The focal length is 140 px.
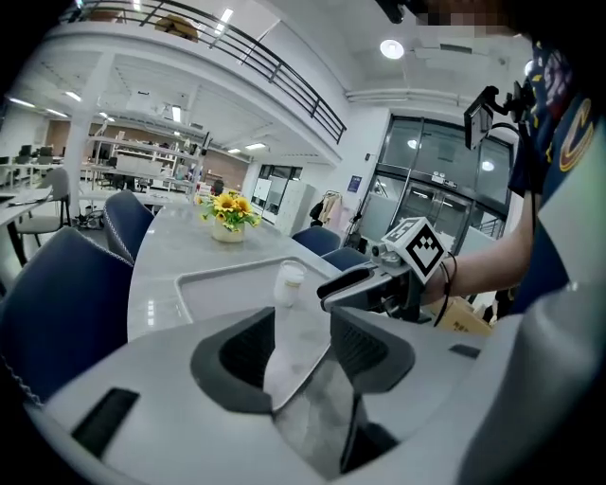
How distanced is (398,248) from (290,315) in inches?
8.99

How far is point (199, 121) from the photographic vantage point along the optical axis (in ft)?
10.174

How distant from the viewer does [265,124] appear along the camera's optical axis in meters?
2.964

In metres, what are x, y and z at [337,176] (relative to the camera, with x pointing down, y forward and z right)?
(-1.841, 3.944, 1.027)

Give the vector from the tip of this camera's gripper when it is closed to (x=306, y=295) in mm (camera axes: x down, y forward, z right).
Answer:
(90, 240, 1)

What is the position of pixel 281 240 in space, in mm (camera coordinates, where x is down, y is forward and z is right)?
(5, 760, -112)

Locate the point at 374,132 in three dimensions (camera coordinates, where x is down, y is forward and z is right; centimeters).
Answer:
(-298.2, 318.0, 199.8)

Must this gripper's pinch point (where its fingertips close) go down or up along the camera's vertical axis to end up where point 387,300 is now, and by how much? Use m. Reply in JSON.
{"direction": "down", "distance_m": 0.030}

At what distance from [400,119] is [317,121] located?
8.240 ft

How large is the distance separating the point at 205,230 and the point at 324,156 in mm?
3848

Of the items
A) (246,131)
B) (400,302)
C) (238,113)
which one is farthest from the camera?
(246,131)

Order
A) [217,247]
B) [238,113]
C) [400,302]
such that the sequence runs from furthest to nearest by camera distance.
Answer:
[238,113] > [217,247] > [400,302]

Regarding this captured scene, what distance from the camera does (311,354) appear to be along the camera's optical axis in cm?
19.5

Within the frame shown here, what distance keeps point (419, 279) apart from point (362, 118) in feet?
16.913

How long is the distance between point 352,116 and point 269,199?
4520mm

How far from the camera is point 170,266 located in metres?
0.263

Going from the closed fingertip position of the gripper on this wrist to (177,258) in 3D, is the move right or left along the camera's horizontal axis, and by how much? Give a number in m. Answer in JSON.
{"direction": "left", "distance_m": 0.333}

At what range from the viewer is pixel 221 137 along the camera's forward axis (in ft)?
14.969

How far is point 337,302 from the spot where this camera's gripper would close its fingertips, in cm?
8.3

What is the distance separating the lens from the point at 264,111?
201.6 centimetres

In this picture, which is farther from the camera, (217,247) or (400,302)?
(217,247)

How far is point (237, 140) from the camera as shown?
4365 millimetres

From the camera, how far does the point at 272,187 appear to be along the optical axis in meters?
6.047

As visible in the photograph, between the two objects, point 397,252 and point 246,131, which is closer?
point 397,252

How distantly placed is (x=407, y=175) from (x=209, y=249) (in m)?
4.139

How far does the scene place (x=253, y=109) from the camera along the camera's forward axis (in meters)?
2.013
